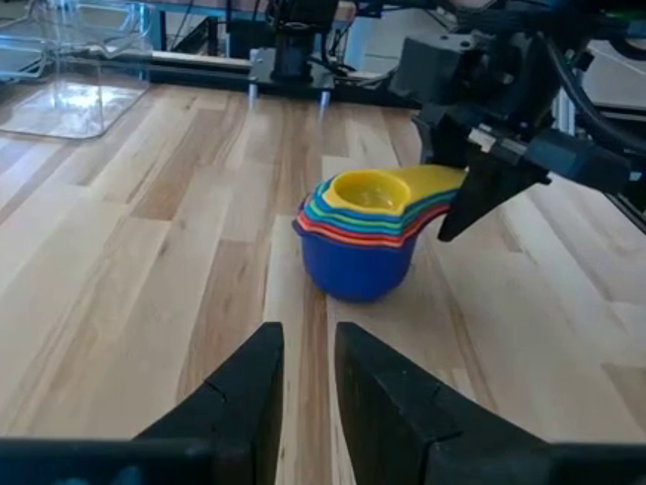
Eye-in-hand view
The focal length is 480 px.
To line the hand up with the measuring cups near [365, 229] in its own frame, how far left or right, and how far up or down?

right 4.9 centimetres, down 3.0 centimetres

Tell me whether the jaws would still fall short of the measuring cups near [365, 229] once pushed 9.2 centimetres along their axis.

yes

